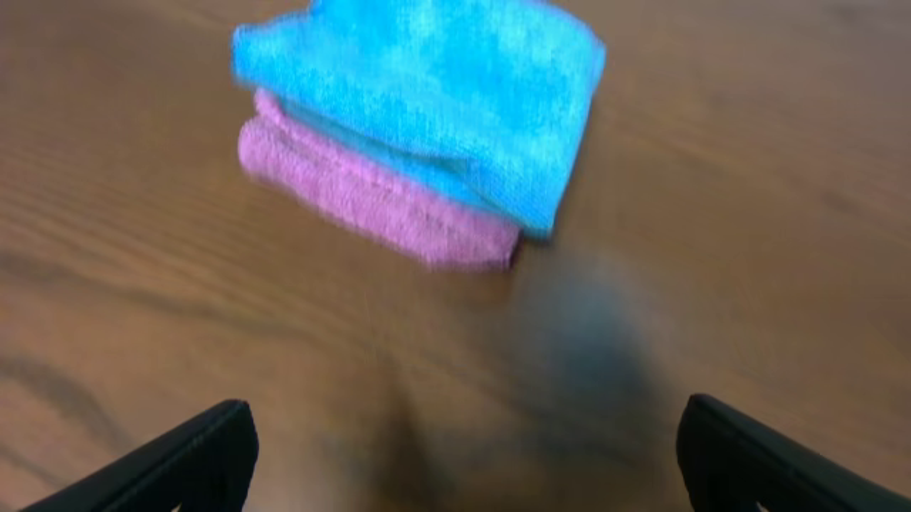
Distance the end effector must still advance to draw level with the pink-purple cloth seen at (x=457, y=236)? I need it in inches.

5.0in.

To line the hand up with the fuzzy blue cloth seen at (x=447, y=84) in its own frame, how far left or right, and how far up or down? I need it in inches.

Left: 0.2in, up: 1.9in.

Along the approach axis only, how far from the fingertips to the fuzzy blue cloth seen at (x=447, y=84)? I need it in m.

0.160m.

